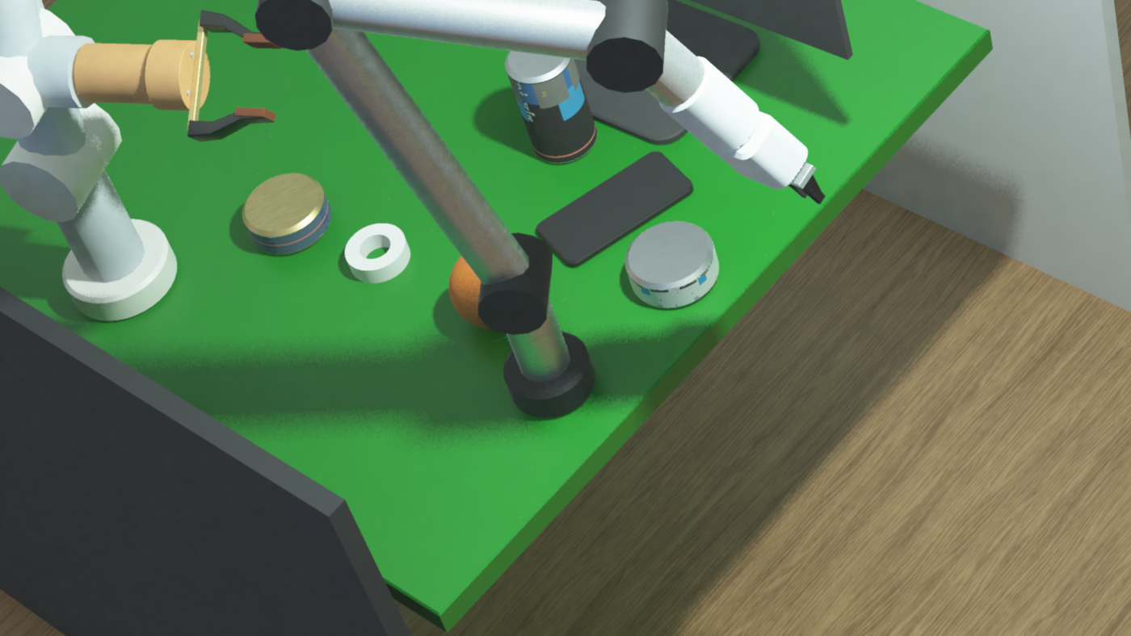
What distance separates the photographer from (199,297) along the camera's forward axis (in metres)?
2.822

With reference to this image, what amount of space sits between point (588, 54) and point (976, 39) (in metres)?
0.686

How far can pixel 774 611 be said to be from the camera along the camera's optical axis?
124.56 inches

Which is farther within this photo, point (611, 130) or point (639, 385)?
point (611, 130)

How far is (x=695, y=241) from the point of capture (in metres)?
2.668

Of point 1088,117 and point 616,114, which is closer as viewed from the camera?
point 616,114

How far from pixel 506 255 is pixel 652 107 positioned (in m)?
0.407

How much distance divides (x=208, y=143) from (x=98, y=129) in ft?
0.868

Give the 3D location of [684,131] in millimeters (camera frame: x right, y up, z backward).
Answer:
(117, 183, -2807)

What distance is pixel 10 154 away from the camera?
8.833 feet

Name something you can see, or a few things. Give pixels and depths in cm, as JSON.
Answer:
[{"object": "phone", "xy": [614, 209], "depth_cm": 275.7}]

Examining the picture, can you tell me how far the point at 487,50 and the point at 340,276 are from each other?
12.57 inches

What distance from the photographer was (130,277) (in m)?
2.813

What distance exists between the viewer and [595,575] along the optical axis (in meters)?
3.253

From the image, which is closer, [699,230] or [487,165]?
[699,230]

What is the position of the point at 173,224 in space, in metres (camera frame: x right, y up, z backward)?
(-0.399, 0.095, -2.898)

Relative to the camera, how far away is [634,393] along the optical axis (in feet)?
8.570

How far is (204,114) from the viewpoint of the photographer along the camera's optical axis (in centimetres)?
299.5
